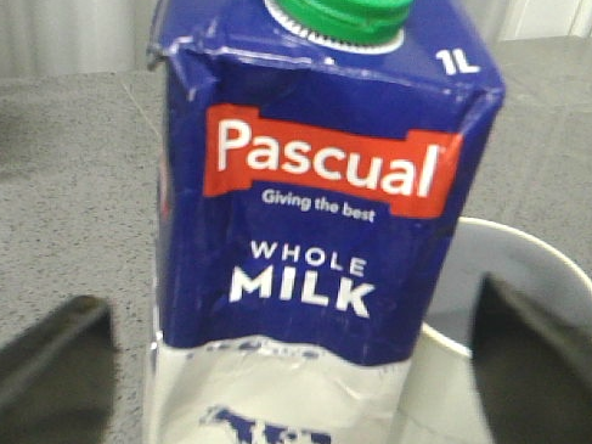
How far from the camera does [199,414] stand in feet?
0.553

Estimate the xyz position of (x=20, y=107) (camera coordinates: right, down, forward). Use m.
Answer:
(-0.224, -0.093, 0.483)

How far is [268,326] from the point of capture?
0.499ft

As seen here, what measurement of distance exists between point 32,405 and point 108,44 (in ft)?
1.793

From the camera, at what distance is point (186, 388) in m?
0.163

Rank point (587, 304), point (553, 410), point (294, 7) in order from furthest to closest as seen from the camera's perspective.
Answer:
point (587, 304), point (294, 7), point (553, 410)

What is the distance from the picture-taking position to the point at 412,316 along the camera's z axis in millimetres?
152

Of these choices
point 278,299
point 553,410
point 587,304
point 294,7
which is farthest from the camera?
point 587,304

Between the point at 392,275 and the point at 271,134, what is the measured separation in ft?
0.154

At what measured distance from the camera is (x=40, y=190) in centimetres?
39.6

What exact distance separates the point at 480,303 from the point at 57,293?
0.882 feet

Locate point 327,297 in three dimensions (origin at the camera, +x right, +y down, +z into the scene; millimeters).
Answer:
(8, 19, 148)

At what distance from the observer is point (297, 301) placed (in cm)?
14.8

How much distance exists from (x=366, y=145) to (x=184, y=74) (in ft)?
0.131

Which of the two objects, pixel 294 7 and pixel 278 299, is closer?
pixel 294 7

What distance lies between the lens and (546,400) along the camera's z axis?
0.085 metres

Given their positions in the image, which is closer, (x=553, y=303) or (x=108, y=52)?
(x=553, y=303)

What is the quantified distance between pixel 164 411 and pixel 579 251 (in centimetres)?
34.6

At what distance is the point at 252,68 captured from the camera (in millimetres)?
114

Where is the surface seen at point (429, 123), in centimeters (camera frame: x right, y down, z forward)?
(2.7, -2.0, 12.1)

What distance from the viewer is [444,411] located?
20.4 cm

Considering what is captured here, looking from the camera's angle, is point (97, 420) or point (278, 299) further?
point (278, 299)

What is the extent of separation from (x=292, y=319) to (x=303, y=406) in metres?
0.032
